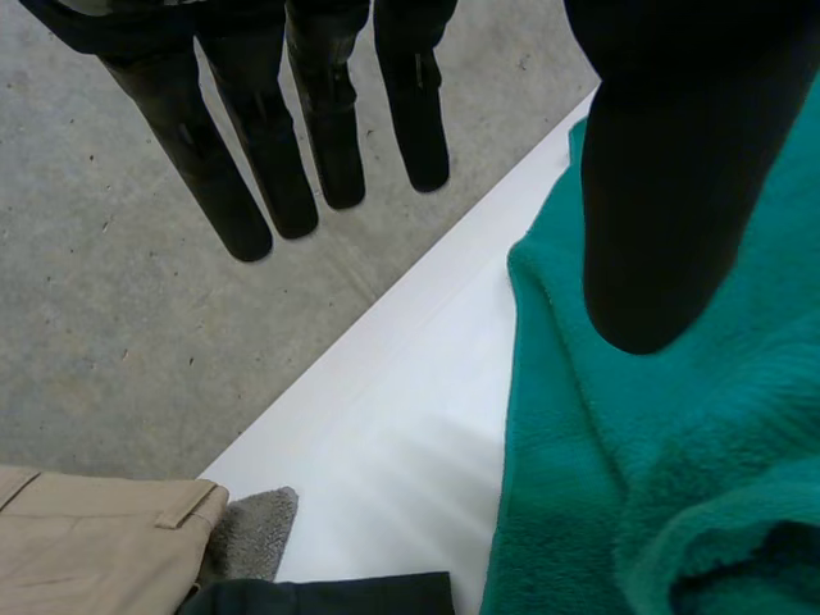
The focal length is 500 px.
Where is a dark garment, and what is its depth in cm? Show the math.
Position in the image: (417, 595)
Edges: (199, 593), (450, 593)
Apparent size = 450 − 199 = 251 px
True size ≈ 12.0 cm
Depth = focal length × true size ÷ apparent size = 500 × 12.0 ÷ 251 = 23.9 cm
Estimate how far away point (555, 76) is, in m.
0.773
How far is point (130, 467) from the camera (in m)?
0.530
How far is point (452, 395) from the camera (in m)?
0.354
